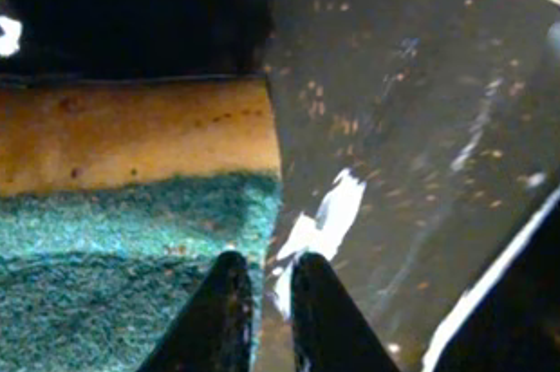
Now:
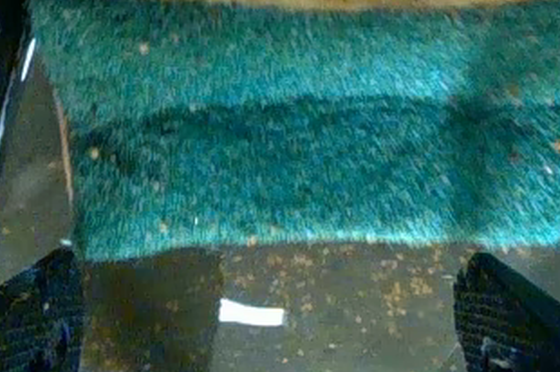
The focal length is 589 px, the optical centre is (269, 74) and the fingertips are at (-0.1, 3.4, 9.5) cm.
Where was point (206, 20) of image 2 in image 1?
out of view
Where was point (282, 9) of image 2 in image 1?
out of view
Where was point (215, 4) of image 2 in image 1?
out of view
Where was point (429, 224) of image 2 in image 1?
[114, 371]
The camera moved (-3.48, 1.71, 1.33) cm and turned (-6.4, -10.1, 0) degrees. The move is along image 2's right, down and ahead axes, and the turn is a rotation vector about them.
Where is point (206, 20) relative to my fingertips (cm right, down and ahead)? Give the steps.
Same point in image 1: out of view, so can't triangulate
Estimated depth ≈ 8.2 cm
Right of the camera = (x − centre x) × depth / focal length = (206 − 269) × 8.2 / 589 = -0.9 cm
Down from the camera = (y − centre y) × depth / focal length = (20 − 74) × 8.2 / 589 = -0.8 cm
Offset = (right, down, depth) − fingertips = (-0.9, -0.8, 8.2) − (-0.1, 3.4, 9.5) = (-0.8, -4.2, -1.3) cm
Would closing now pinch that exact spot? no
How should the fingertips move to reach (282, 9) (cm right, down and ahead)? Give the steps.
Same point in image 1: out of view, so can't triangulate
Estimated depth ≈ 8.4 cm
Right of the camera = (x − centre x) × depth / focal length = (282 − 269) × 8.4 / 589 = 0.2 cm
Down from the camera = (y − centre y) × depth / focal length = (9 − 74) × 8.4 / 589 = -0.9 cm
Offset = (right, down, depth) − fingertips = (0.2, -0.9, 8.4) − (-0.1, 3.4, 9.5) = (0.3, -4.3, -1.1) cm
Would closing now pinch that exact spot? no
